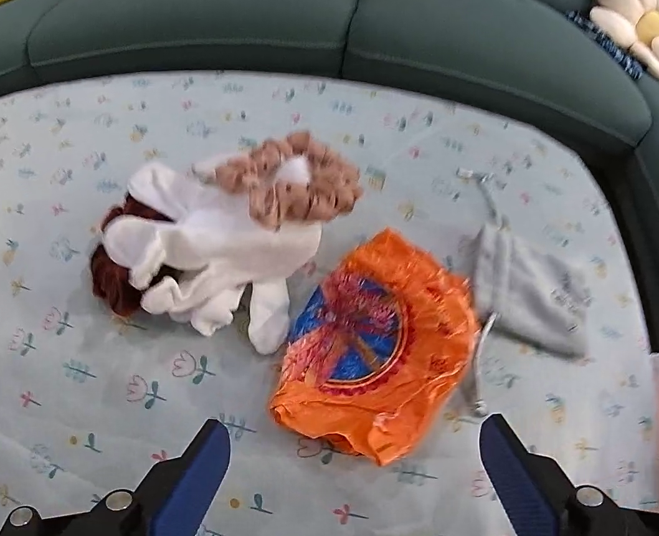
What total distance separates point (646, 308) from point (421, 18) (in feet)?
2.44

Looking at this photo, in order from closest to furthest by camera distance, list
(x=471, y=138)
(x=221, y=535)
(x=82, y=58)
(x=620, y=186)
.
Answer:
1. (x=221, y=535)
2. (x=471, y=138)
3. (x=82, y=58)
4. (x=620, y=186)

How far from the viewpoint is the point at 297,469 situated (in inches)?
6.71

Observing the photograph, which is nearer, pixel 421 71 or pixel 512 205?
pixel 512 205

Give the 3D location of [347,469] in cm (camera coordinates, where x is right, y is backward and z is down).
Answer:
(0.8, -17.3, 10.0)

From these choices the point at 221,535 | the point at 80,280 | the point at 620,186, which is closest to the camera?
the point at 221,535

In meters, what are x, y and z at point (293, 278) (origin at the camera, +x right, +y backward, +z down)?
(-0.021, -0.222, 0.006)

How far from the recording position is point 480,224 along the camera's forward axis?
0.856 feet

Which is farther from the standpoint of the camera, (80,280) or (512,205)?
(512,205)

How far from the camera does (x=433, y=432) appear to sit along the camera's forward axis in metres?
0.19

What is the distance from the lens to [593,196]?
0.30m

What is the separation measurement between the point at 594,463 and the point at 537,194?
0.22m

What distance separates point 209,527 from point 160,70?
2.509 feet

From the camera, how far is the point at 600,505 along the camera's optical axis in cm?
5.7

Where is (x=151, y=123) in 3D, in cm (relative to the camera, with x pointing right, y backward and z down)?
(-14.8, -28.0, -12.4)

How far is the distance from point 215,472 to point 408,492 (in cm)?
11.6

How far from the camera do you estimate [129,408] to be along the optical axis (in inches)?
6.88

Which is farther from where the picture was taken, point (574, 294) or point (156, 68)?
point (156, 68)

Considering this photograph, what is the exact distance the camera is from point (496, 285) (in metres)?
0.22

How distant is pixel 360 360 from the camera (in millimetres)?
197

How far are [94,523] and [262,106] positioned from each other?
30.6cm

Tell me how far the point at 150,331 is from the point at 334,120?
211 millimetres

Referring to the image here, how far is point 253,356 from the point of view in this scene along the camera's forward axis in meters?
0.20
